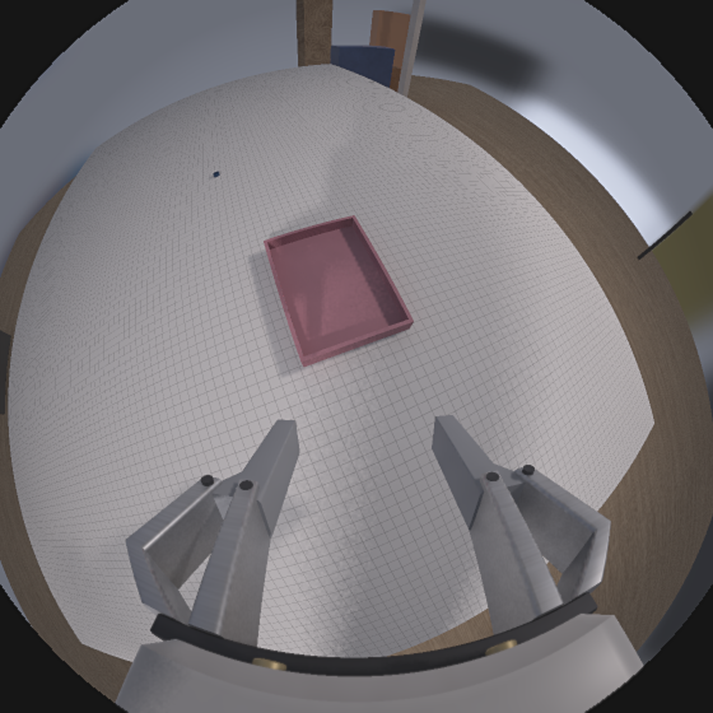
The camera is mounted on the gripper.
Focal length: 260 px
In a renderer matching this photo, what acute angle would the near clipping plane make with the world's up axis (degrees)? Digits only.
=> 72
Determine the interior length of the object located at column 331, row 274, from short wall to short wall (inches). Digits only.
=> 4.9
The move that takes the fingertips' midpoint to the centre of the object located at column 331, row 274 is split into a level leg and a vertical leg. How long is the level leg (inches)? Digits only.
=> 5.3
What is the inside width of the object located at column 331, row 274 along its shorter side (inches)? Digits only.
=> 3.5
